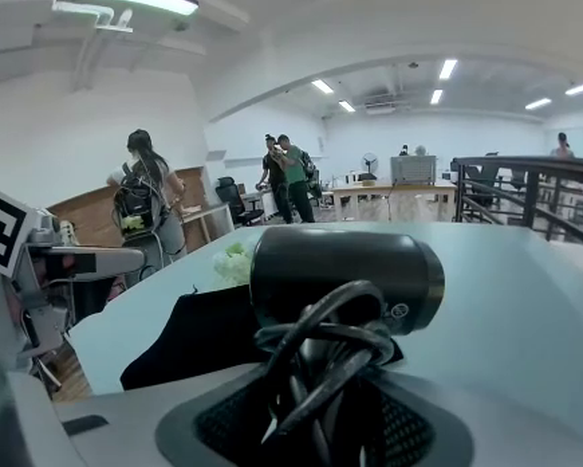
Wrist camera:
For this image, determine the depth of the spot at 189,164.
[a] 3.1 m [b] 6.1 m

[a]

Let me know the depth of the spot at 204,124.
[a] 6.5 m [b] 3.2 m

[b]

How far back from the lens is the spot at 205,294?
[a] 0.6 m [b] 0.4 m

[b]

